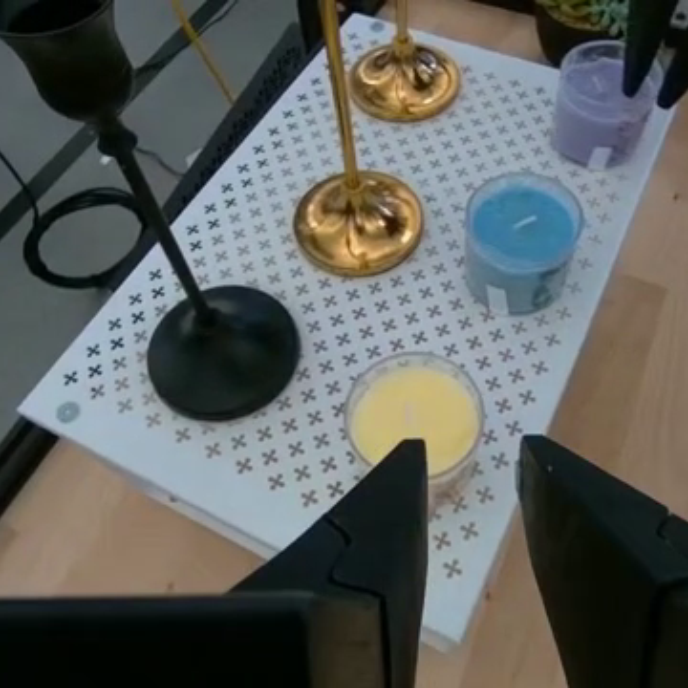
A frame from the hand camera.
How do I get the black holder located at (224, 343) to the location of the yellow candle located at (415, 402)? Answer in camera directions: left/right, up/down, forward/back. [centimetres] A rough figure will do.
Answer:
8 right, 2 down, 4 back
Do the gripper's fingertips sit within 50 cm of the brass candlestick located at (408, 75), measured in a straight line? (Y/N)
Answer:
Y
